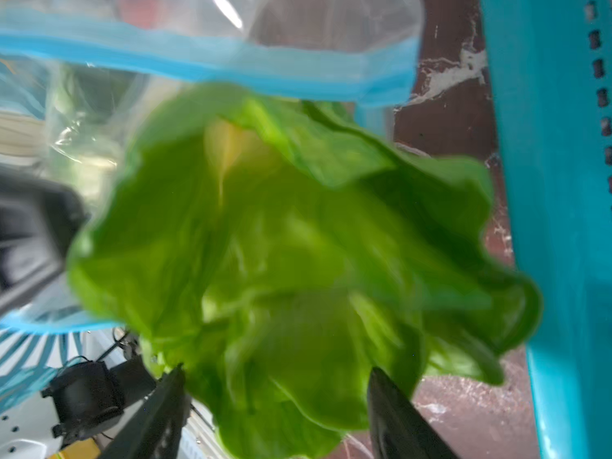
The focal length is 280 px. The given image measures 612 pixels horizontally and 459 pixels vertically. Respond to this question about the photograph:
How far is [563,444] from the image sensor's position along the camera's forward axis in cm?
11.3

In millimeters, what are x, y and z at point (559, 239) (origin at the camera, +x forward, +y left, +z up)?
(108, -88, -3)

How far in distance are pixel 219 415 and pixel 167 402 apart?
0.03m

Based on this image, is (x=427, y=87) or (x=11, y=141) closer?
(x=427, y=87)

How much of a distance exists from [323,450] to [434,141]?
20.1 centimetres

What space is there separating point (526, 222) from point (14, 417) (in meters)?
0.50

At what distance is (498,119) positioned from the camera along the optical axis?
11.2 cm

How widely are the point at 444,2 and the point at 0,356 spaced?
0.88 meters

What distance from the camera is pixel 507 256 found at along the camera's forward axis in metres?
0.20

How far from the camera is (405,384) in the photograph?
9.7cm

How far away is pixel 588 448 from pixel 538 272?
5.9 centimetres

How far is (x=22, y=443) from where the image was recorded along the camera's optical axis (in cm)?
27.8

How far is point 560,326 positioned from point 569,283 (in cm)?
1.4

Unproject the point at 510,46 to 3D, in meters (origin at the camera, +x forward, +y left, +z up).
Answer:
(0.108, -0.073, 0.061)

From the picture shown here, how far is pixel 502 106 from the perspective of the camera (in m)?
0.11

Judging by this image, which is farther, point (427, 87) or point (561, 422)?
point (427, 87)

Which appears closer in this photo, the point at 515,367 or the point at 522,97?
the point at 522,97

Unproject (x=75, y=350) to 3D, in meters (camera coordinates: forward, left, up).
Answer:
(0.629, 0.577, -0.283)

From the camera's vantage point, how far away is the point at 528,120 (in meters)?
0.11

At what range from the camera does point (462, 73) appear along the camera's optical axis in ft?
0.68

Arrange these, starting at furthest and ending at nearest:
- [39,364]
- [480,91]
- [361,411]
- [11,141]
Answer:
[39,364], [11,141], [480,91], [361,411]

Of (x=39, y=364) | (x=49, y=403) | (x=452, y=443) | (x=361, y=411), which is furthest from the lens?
(x=39, y=364)

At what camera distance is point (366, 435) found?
27.1 centimetres
